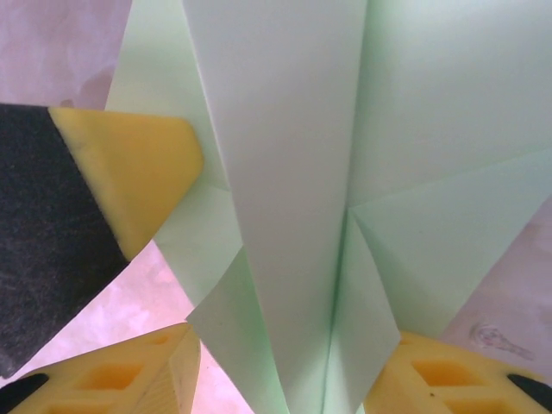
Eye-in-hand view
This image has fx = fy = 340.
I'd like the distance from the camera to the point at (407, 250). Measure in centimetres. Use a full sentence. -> Measured from the camera, the point at (407, 250) is 8.8 centimetres away.
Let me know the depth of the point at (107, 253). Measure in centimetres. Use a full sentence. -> The camera is separated from the point at (107, 253) by 6.5 centimetres.
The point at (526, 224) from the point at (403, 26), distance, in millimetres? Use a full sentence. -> The estimated distance from the point at (403, 26) to the point at (526, 224) is 55 millimetres.
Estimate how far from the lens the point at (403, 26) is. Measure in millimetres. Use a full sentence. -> Seen from the camera, the point at (403, 26) lies at a depth of 78 millimetres.
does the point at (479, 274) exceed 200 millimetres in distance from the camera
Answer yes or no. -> No
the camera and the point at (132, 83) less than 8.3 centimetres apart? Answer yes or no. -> No
